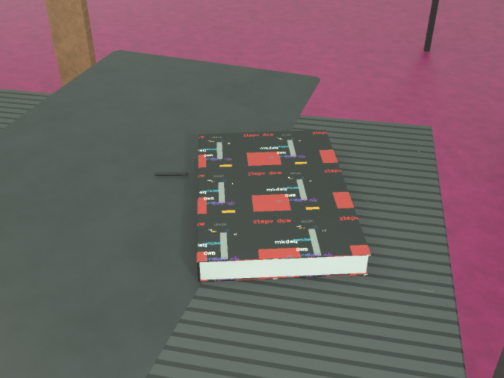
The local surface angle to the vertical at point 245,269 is 0 degrees.
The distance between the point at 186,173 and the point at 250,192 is 108 millimeters.
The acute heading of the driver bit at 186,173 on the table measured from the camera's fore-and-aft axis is 89 degrees.
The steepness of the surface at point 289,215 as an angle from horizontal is 0 degrees.
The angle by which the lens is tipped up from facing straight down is 55 degrees.
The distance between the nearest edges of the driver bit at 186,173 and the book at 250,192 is 14 millimeters.
